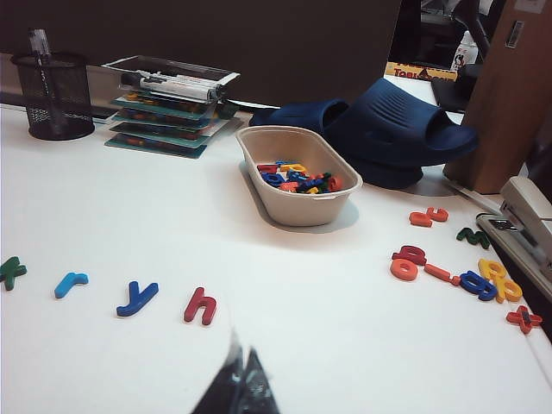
how far is the stapler near (x=525, y=220) off the gripper centerline, left or right (centimetres)? Something like 25.0 centimeters right.
The stapler near (x=525, y=220): how far in front of the fingers, along the direction the hand points (centimetres)? The stapler near (x=525, y=220) is 27.4 centimeters ahead.
